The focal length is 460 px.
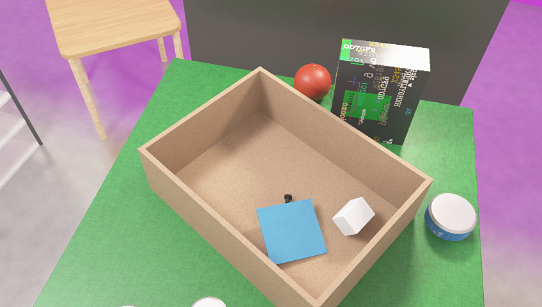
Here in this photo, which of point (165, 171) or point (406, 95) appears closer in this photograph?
point (165, 171)

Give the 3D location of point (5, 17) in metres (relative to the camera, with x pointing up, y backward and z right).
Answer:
(0.728, -2.463, -1.423)

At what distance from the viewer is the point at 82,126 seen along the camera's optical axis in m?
1.99

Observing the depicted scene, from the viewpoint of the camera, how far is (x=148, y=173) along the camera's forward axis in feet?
2.71

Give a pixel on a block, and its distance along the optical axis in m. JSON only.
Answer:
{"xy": [353, 216], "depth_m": 0.794}

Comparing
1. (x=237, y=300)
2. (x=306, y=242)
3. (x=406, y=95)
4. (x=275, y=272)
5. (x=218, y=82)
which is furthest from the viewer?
(x=218, y=82)

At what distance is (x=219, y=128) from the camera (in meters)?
0.93

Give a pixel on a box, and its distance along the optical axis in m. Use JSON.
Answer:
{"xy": [379, 87], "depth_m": 0.848}

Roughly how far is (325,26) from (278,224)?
1.745 ft

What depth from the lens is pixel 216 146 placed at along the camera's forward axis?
3.100 feet

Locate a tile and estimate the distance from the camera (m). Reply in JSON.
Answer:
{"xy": [291, 231], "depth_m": 0.805}

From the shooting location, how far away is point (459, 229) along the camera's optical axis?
0.80m

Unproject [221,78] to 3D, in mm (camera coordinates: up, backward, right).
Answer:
(174, -1076, -116)

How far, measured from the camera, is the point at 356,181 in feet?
2.94

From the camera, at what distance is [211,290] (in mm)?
756

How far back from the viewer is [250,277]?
0.75 metres

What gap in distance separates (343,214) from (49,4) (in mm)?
1530

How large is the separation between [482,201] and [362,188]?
111.5cm

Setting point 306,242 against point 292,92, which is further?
point 292,92

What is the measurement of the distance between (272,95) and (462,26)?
1.508 feet

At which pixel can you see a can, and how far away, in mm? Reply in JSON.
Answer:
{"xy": [450, 217], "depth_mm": 812}
